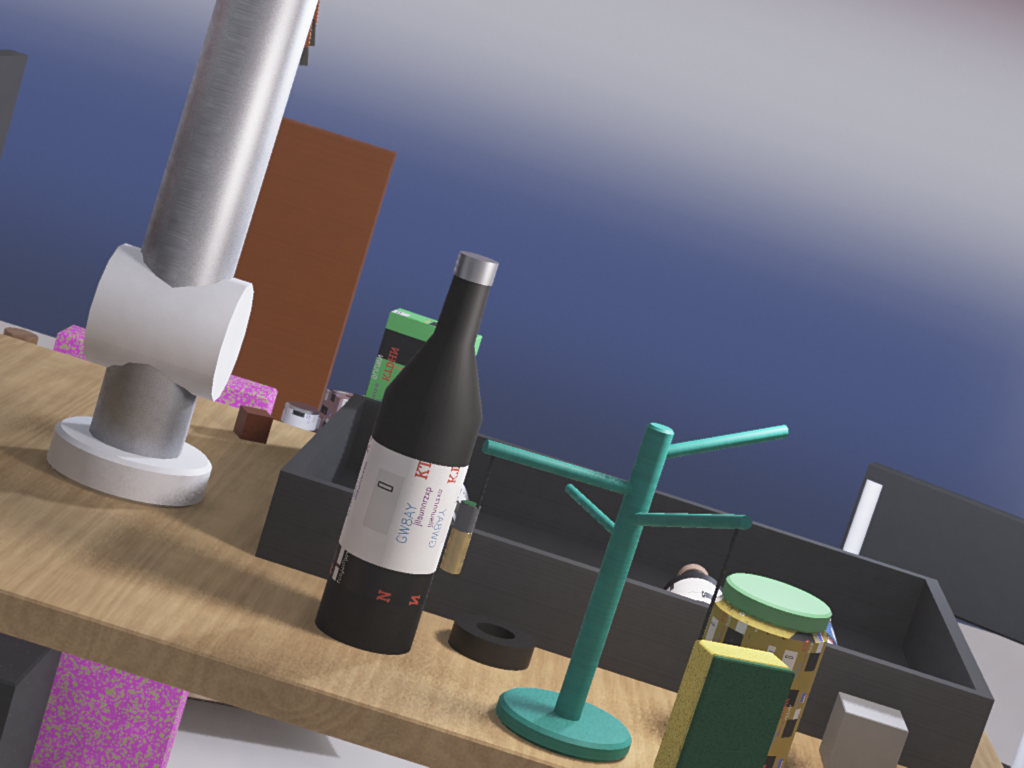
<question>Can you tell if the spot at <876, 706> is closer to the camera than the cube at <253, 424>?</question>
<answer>Yes</answer>
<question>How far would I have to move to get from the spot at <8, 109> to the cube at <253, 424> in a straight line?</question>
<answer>0.42 metres</answer>
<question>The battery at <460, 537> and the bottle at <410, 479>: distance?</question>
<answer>0.11 metres</answer>
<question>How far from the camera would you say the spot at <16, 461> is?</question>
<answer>1.81 metres</answer>
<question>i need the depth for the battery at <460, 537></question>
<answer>1.49 metres</answer>
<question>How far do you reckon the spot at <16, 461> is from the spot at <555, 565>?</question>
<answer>0.46 metres</answer>
